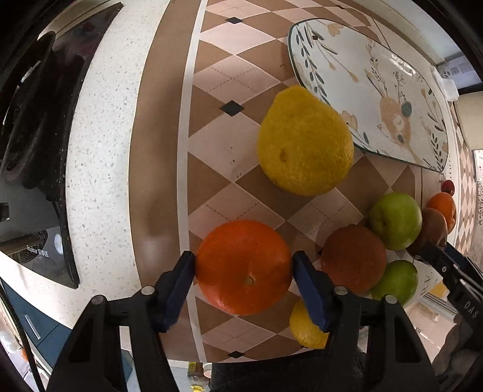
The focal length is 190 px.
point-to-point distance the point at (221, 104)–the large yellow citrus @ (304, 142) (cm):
8.3
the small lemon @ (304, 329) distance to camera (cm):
11.3
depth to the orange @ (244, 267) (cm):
9.9
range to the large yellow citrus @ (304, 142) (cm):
8.3
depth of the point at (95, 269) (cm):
13.1
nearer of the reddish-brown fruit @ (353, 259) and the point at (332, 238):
reddish-brown fruit @ (353, 259)
